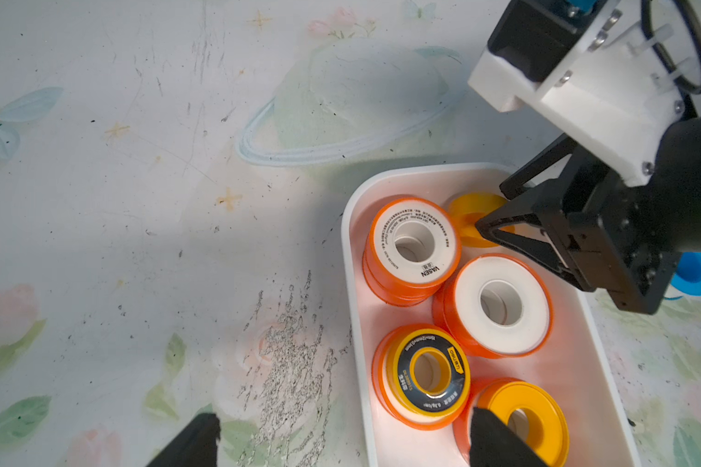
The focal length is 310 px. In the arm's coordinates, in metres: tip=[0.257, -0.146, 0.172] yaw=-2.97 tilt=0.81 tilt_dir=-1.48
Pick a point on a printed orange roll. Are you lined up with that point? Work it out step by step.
Printed orange roll: at (418, 366)
Where the gripper would land if lowered vertically: (325, 377)
Error right in the image ≈ 0.067 m
Error up in the image ≈ 0.009 m
Image right, in the arm's axes = (cos(yaw), sin(yaw)) = (cos(-2.97), sin(-2.97)) = (-0.985, -0.171)
Image up, in the arm's axes = (-sin(yaw), cos(yaw)) = (0.171, -0.985)
Move = error right * image right + error up * image up = 0.067 * (-0.985, -0.171) + 0.009 * (0.171, -0.985) = (-0.064, -0.020) m
Target = tip + move = (0.257, -0.146) + (-0.064, -0.020) = (0.193, -0.166) m
Distance to move = sqrt((-0.064)^2 + (-0.020)^2) = 0.067 m
Lined up (within 0.02 m)? 0.067 >= 0.02, so no
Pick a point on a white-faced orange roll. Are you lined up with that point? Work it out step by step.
White-faced orange roll: at (412, 245)
Where the gripper would land if lowered vertically: (325, 377)
Error right in the image ≈ 0.068 m
Error up in the image ≈ 0.096 m
Image right, in the arm's axes = (cos(yaw), sin(yaw)) = (cos(-2.97), sin(-2.97)) = (-0.985, -0.171)
Image up, in the arm's axes = (-sin(yaw), cos(yaw)) = (0.171, -0.985)
Move = error right * image right + error up * image up = 0.068 * (-0.985, -0.171) + 0.096 * (0.171, -0.985) = (-0.051, -0.106) m
Target = tip + move = (0.257, -0.146) + (-0.051, -0.106) = (0.206, -0.252) m
Distance to move = sqrt((-0.051)^2 + (-0.106)^2) = 0.118 m
Lined up (within 0.02 m)? 0.118 >= 0.02, so no
